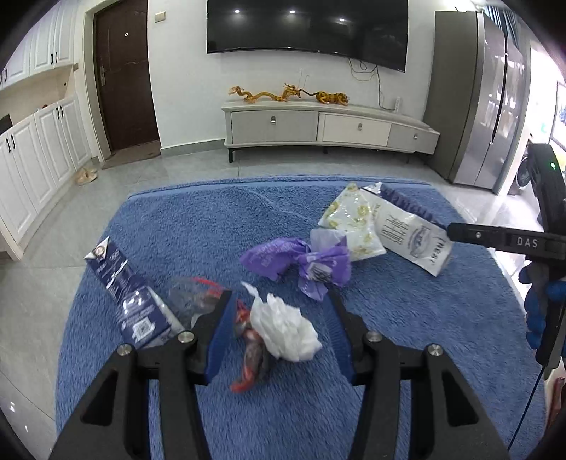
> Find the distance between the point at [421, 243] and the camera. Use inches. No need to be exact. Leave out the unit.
8
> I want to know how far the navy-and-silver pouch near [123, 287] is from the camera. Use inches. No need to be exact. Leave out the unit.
5
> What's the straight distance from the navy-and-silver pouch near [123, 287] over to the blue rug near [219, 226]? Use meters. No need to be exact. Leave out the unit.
0.14
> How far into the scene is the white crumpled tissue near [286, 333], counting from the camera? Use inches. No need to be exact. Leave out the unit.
5
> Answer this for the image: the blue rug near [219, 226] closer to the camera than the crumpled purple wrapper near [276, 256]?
No.
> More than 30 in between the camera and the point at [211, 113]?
Yes.
